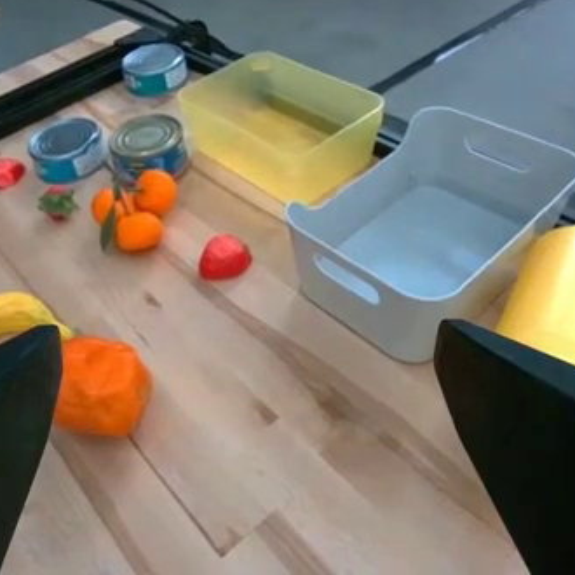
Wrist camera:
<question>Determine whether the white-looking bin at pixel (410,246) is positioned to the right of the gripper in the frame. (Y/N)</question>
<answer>Y.</answer>
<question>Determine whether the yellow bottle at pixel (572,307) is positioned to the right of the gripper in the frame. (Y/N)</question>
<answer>Y.</answer>
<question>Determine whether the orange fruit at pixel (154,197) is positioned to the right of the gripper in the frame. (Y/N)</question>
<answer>N.</answer>
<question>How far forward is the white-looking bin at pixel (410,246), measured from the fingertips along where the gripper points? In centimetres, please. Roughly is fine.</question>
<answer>36</answer>
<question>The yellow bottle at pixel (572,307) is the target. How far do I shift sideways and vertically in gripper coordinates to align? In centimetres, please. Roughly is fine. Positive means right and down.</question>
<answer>(20, 9)</answer>
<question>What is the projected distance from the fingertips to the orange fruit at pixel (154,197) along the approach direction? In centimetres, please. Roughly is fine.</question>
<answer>42</answer>
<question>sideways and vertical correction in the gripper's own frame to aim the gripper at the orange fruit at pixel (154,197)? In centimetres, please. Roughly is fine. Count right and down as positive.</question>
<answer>(-6, 8)</answer>
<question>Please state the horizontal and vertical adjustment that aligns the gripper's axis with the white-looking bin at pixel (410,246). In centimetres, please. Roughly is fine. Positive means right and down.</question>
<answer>(16, 11)</answer>
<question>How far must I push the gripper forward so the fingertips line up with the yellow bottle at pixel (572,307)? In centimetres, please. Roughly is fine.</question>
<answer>21</answer>
